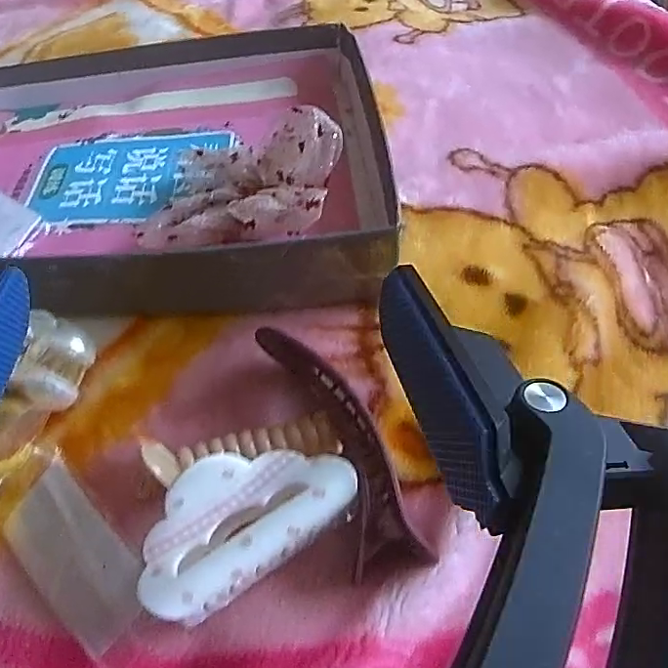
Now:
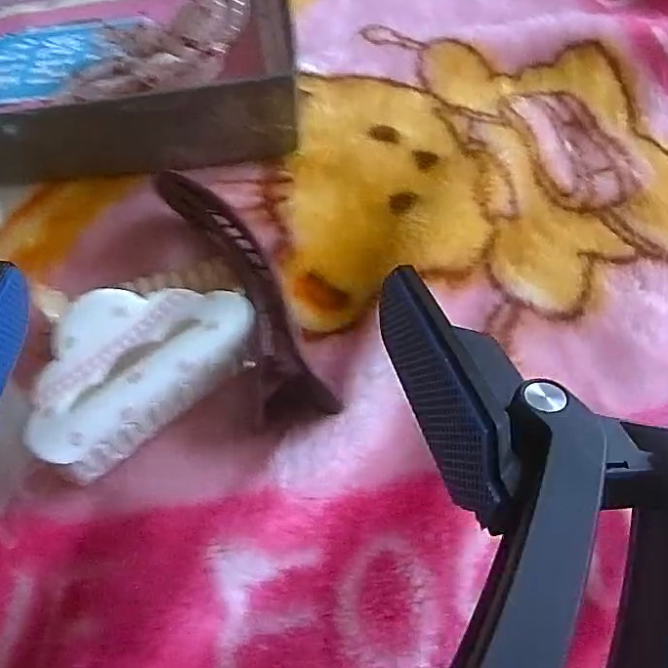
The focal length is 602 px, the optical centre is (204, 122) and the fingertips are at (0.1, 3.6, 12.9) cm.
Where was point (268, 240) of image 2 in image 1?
[365, 390]
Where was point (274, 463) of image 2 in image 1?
[373, 614]
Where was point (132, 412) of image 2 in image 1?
[241, 572]
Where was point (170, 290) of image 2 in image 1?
[276, 452]
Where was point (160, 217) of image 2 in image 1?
[259, 365]
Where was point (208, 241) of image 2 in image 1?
[308, 394]
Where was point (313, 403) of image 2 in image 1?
[409, 556]
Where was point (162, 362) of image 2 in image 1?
[271, 527]
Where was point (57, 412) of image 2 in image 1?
[168, 571]
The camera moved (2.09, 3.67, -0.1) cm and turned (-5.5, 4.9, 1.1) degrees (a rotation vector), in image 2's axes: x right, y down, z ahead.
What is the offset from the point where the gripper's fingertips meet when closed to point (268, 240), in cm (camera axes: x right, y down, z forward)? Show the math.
Same point in image 1: (365, 390)
Lens distortion: too large to triangulate
Estimated depth ≈ 22.0 cm
Right of the camera = (x − centre x) × depth ÷ focal length = (268 − 204) × 22.0 ÷ 602 = 2.3 cm
Down from the camera = (y − centre y) × depth ÷ focal length = (240 − 122) × 22.0 ÷ 602 = 4.3 cm
From the fingertips = (right, down, depth) − fingertips = (2.3, 4.3, 22.0) − (0.1, 3.6, 12.9) = (2.2, 0.7, 9.1) cm
Between the fingers? no
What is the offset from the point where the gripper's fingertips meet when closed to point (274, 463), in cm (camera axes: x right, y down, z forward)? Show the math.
Same point in image 1: (373, 614)
Lens distortion: too large to triangulate
Estimated depth ≈ 14.7 cm
Right of the camera ≈ 2.0 cm
Down from the camera ≈ 9.5 cm
From the fingertips = (right, down, depth) − fingertips = (2.0, 9.5, 14.7) − (0.1, 3.6, 12.9) = (1.9, 5.9, 1.8) cm
Between the fingers? no
